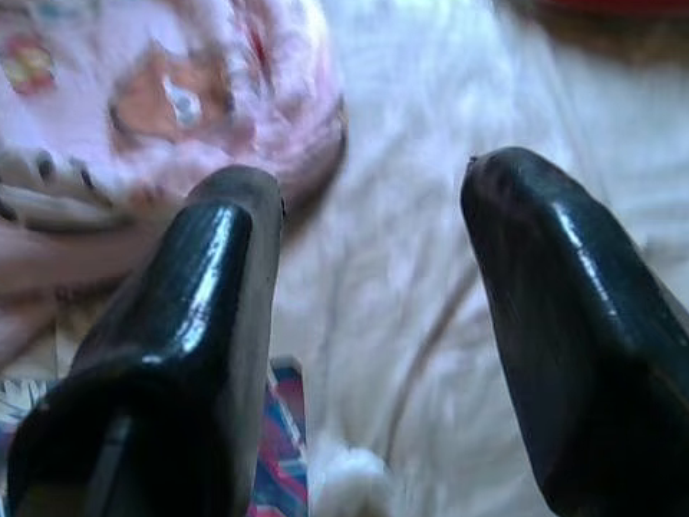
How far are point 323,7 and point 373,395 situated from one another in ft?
1.92

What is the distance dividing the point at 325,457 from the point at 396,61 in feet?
1.67

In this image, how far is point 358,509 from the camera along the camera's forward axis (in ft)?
1.20

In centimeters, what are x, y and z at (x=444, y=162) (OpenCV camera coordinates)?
(10.3, -9.8, 59.5)

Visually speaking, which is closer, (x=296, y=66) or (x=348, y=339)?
(x=348, y=339)

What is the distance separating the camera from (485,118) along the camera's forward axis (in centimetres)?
64.5

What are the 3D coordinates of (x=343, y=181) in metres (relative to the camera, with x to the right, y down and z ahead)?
(-0.001, -0.075, 0.570)

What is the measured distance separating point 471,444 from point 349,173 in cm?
28.9

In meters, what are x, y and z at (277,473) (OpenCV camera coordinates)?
(-0.043, 0.138, 0.376)

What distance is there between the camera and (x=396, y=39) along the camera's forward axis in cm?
75.0

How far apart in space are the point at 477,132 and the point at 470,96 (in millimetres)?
67

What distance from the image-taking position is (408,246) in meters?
0.52

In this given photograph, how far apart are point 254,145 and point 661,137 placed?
1.470ft

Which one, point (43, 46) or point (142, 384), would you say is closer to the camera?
point (142, 384)

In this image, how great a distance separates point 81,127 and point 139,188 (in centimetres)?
21.0

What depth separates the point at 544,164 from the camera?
0.08m

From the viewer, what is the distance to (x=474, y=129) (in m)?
0.63

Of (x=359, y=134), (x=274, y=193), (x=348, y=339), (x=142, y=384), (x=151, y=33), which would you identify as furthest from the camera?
(x=151, y=33)

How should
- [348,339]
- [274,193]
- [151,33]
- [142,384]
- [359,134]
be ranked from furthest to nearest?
[151,33], [359,134], [348,339], [274,193], [142,384]

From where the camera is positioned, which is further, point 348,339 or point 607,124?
point 607,124

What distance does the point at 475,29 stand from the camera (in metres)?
0.77

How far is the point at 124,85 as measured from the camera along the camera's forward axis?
0.65 metres

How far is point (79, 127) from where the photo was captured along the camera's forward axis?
60.6 cm
